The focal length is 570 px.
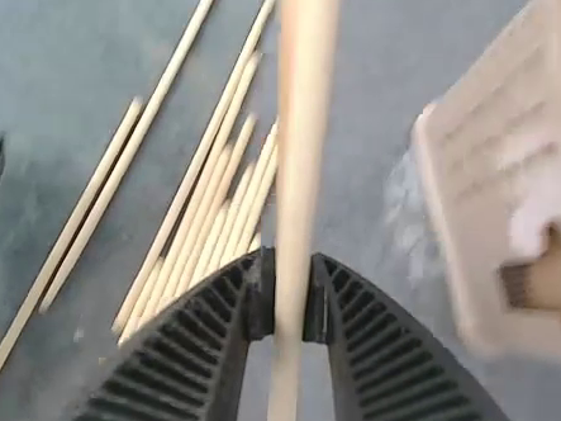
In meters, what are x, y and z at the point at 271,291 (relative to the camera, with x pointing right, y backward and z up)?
(-0.002, -0.123, -0.017)

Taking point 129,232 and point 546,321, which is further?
point 129,232

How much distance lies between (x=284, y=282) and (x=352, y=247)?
20.7 cm

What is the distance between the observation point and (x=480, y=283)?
29.8 cm

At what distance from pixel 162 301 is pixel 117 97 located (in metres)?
0.12

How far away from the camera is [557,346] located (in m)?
0.23

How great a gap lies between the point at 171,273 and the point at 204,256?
0.062 ft

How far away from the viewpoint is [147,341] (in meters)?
0.10

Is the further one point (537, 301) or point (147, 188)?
point (147, 188)

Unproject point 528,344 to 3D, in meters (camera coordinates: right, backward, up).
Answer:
(0.115, -0.261, -0.062)

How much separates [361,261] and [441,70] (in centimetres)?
13.1

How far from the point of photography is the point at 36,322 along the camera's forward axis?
31.1cm

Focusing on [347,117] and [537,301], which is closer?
[537,301]

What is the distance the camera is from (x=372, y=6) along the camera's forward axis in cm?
35.0

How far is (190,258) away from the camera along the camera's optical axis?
1.042ft

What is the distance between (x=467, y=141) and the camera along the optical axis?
0.28 meters

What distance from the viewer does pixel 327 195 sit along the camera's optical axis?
13.00 inches
